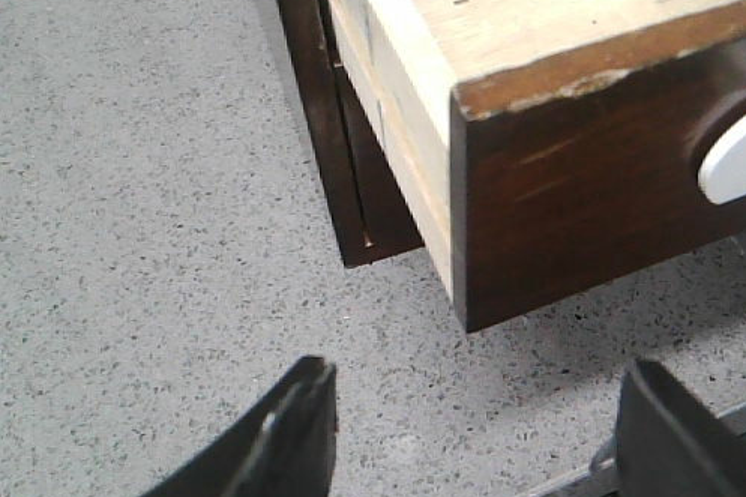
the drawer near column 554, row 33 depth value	10.2 inches
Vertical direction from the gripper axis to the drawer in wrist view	Up
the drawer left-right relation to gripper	Right
